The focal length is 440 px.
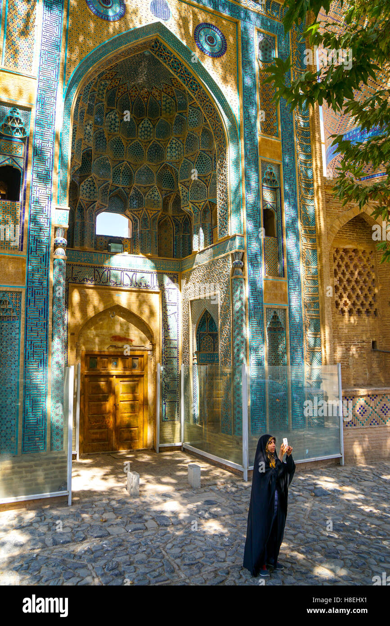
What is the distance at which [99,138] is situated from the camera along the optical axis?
10094 millimetres

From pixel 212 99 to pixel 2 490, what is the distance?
785cm

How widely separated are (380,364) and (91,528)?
8.32m

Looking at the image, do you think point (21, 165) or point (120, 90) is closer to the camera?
point (21, 165)

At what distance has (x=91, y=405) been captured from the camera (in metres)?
9.45

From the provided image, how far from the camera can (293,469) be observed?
4.30 metres

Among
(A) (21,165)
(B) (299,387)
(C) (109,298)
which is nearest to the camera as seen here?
(A) (21,165)

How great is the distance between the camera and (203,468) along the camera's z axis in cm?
830

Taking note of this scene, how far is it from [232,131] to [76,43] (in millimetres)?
3217

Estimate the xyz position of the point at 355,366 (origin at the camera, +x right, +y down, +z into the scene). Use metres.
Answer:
(3.95, 1.32, 10.82)

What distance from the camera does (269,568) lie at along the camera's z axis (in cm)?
420

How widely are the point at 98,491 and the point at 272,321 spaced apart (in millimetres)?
4500

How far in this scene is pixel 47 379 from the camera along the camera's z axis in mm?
6574

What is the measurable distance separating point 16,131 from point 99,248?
3581mm

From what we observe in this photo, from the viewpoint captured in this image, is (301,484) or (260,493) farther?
(301,484)

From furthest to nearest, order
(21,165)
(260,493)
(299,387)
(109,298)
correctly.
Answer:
1. (109,298)
2. (299,387)
3. (21,165)
4. (260,493)

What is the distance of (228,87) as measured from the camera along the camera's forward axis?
8.91 m

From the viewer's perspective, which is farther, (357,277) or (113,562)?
(357,277)

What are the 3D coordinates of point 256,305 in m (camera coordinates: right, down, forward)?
(1.19, -0.15, 8.51)

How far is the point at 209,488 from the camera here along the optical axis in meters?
7.03

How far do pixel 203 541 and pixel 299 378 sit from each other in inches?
156

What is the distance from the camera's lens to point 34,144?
688cm

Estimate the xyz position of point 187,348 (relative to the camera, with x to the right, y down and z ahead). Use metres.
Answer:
(-0.17, 0.81, 10.14)
